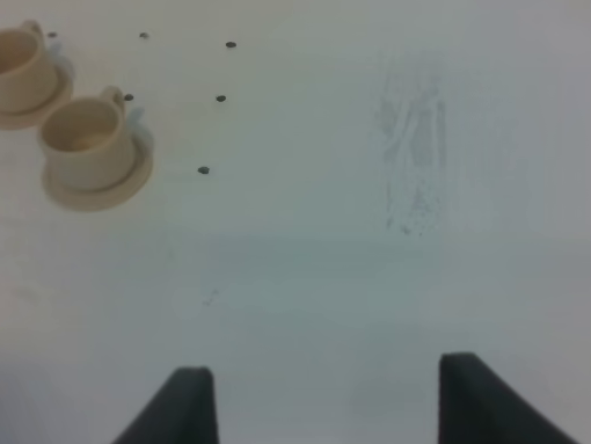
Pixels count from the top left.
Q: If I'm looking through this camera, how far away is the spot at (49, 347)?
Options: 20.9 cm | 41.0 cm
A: 41.0 cm
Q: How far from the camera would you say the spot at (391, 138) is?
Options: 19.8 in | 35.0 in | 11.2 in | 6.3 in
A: 19.8 in
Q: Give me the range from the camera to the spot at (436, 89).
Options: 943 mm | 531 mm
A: 531 mm
